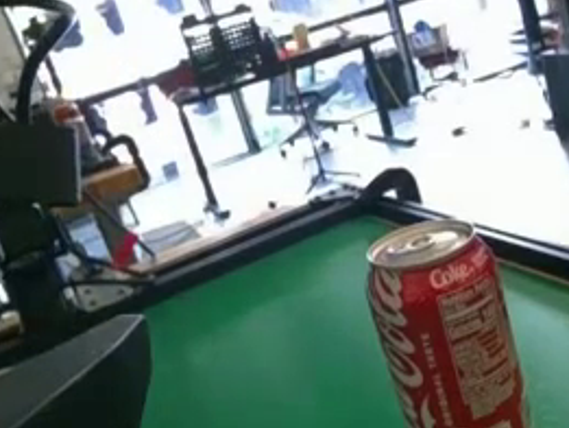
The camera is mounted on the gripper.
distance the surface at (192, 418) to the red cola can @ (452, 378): 232 millimeters
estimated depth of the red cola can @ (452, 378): 320 millimeters
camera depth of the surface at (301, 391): 479 millimeters
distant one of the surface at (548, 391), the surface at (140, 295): The surface at (140, 295)
